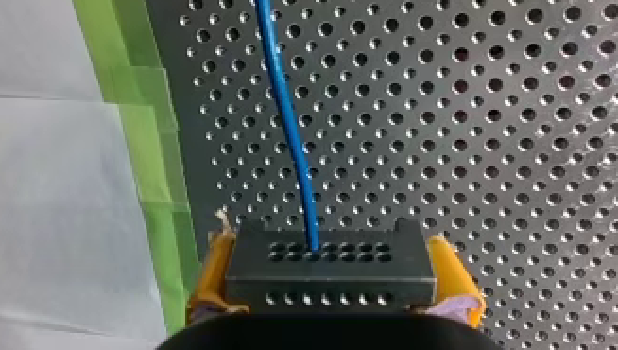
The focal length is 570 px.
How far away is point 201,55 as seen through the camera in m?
0.373

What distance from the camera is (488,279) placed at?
1.353ft

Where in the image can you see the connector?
[329,258]

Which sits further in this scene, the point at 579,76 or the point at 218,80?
the point at 218,80

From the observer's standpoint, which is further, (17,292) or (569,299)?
(17,292)

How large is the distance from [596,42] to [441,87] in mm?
89

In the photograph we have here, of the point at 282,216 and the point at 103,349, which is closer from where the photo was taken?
the point at 282,216

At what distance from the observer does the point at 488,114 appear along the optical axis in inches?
14.07

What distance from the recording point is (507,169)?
367mm

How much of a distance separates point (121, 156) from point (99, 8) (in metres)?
0.109

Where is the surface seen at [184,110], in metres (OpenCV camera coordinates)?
(-0.086, -0.044, 0.395)

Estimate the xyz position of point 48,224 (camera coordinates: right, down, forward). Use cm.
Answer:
(-22.0, 4.1, 48.8)

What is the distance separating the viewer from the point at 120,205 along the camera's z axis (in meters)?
0.453

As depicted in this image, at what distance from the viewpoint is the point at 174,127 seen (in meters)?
0.404

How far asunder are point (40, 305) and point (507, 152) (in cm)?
44.9

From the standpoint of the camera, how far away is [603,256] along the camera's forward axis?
1.260 ft

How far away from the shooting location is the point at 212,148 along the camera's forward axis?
1.333 ft

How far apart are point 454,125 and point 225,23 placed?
0.158 metres

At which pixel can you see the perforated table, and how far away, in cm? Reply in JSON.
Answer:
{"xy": [532, 120], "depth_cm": 34.9}
